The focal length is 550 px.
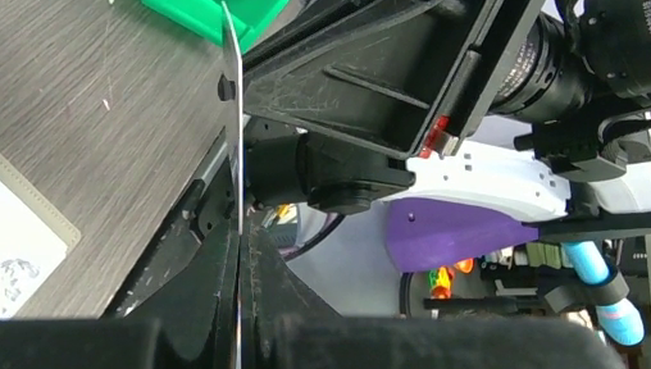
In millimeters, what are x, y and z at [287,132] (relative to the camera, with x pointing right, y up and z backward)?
(-39, 52, -550)

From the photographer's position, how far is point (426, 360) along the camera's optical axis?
0.03 metres

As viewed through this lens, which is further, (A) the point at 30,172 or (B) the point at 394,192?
(B) the point at 394,192

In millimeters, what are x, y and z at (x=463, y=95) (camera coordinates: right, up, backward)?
(55, 36, -234)

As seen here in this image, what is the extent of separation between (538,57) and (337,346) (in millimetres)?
258

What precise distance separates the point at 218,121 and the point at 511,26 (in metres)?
0.32

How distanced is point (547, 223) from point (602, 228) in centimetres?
4.6

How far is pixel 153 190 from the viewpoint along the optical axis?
1.339ft

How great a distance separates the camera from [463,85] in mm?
232

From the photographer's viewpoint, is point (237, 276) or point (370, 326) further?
point (237, 276)

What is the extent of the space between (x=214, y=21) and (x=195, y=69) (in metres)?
0.05

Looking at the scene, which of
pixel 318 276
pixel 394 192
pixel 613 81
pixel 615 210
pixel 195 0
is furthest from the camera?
pixel 318 276

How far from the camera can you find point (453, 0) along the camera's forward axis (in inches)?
8.33

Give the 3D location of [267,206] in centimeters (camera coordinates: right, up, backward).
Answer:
(-5.5, -2.1, -51.3)

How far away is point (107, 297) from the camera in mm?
357

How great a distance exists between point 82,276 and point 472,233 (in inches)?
22.31

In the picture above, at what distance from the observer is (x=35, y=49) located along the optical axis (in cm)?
32.3

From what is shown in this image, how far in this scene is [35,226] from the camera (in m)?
0.28

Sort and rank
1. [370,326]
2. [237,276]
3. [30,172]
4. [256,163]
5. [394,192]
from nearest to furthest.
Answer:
[370,326]
[237,276]
[30,172]
[394,192]
[256,163]

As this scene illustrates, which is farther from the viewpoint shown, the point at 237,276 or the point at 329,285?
the point at 329,285

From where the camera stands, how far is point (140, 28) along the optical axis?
16.23 inches

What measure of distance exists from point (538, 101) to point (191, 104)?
0.28m

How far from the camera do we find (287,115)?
207 millimetres
